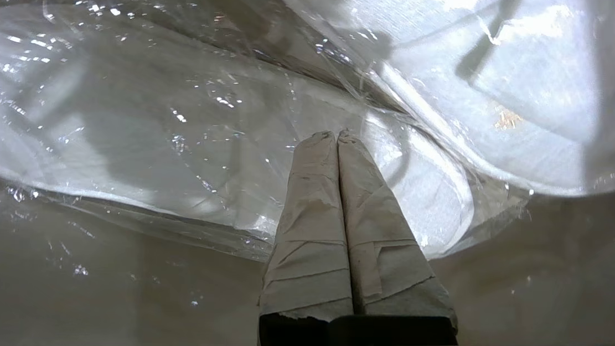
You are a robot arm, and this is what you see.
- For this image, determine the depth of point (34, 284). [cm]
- 15.7cm
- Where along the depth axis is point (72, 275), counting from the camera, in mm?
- 164mm
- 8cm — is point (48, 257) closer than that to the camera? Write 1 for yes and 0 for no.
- 0
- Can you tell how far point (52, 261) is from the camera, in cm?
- 15.9cm
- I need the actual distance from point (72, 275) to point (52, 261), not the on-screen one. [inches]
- 0.4in
